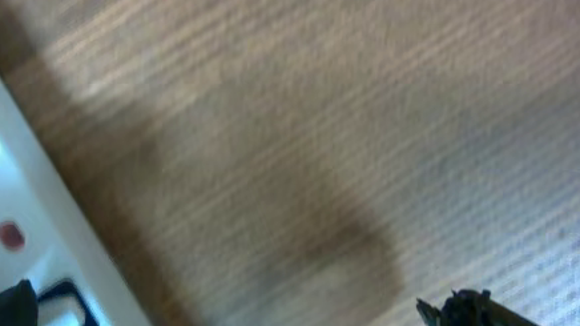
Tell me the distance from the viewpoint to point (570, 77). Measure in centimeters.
Maybe 12 centimeters.
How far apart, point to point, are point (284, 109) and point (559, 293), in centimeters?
Straight line: 8 centimeters.
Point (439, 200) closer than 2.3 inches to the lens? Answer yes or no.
no
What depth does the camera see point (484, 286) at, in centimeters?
Somewhere near 12 centimeters.
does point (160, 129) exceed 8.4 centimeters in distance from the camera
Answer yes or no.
yes
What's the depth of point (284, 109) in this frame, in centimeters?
Close to 12 centimeters.
